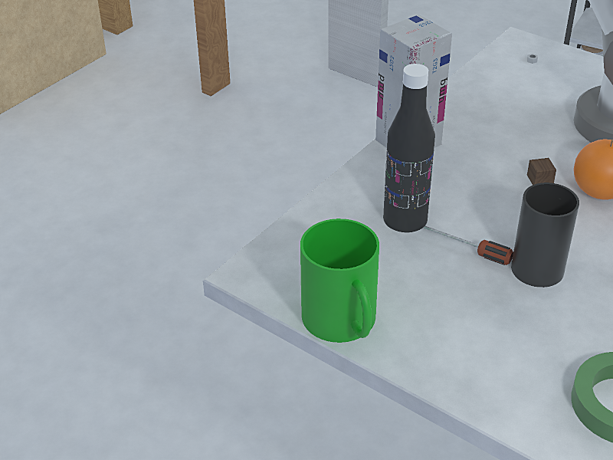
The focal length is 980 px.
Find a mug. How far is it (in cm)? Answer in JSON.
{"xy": [339, 290], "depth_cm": 109.9}
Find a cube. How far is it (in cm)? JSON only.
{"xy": [541, 171], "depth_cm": 135.8}
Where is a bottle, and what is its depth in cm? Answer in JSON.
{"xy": [409, 156], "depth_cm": 122.4}
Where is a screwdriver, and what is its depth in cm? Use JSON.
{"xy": [485, 248], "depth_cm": 124.8}
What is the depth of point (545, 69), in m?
1.617
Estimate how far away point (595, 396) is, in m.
1.056
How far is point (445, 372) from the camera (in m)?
1.115
